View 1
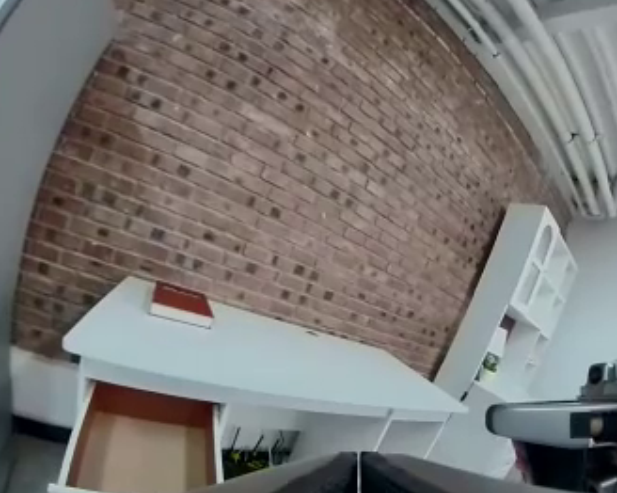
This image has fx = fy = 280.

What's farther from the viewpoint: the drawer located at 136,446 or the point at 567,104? The point at 567,104.
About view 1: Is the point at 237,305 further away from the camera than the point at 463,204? No.
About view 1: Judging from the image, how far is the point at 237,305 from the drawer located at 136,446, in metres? 0.67 m.
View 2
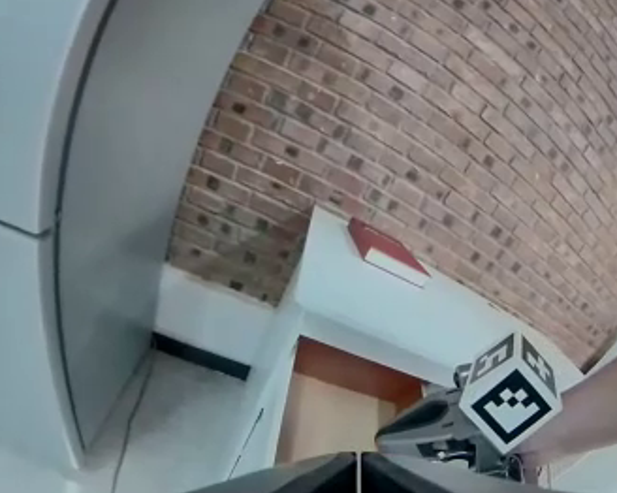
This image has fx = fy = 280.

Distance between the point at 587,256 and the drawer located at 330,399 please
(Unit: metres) 1.28 m.
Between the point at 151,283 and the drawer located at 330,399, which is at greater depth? The point at 151,283.
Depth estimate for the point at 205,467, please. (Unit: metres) 0.69 m.
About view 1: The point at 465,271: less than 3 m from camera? Yes.
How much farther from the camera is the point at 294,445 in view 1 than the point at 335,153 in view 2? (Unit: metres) 0.30 m.
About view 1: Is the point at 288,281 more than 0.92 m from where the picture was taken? Yes.
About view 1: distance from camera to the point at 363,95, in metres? 1.25 m.
